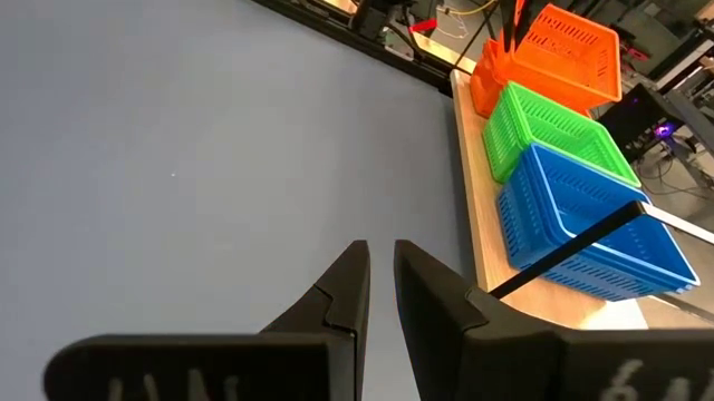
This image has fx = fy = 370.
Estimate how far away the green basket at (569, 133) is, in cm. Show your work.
True span ~ 15.4 cm
Edge pixels: (484, 131), (609, 135)
Span in pixels = sqrt((609 - 484)**2 + (135 - 131)**2) = 125 px
Depth = focal length * true span / span in pixels = 370 * 15.4 / 125 = 45.6 cm
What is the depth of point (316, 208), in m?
0.340
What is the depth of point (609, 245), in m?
0.384
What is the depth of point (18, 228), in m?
0.233
